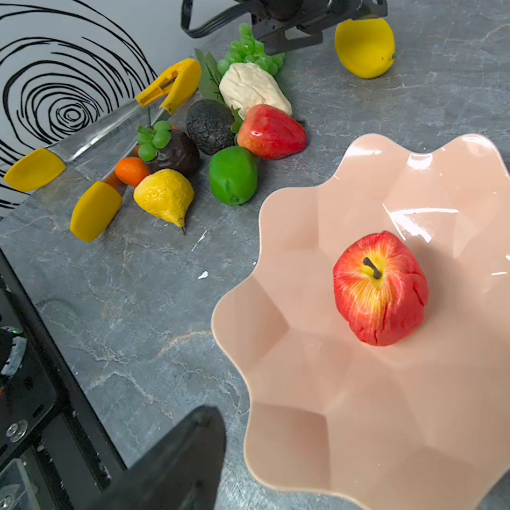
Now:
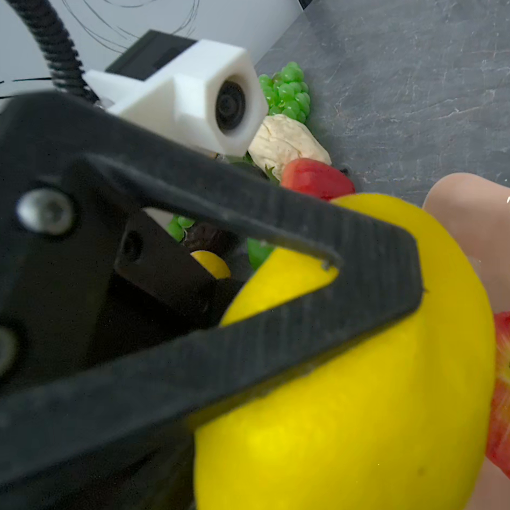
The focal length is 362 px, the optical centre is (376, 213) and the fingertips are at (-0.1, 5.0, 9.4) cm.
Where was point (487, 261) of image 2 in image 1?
[388, 205]
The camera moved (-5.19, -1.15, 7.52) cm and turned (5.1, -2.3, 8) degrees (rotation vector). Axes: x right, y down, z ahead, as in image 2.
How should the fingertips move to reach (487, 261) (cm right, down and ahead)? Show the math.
Match in image 1: (388, 205)
Lens distortion: small
Without the rotation = (388, 205) rotated by (-5.1, 2.3, -8) degrees = (404, 235)
Shift in x = 404 - 487 = -83 px
Pixels from centre = 404 - 376 = 28 px
Depth = (focal length · move right - pixels from centre · move ahead) / shift = (362 · (-5.19) - 28 · 7.52) / (-83) = (-1878.78 - 210.56) / (-83) = -2089.34 / (-83) = 25.2 cm
Right of the camera ≈ 7.7 cm
Down from the camera ≈ 3.1 cm
From the fingertips = (right, down, depth) - fingertips = (7.7, 3.1, 25.2) - (-0.1, 5.0, 9.4) = (7.8, -1.9, 15.8) cm
Between the fingers? no
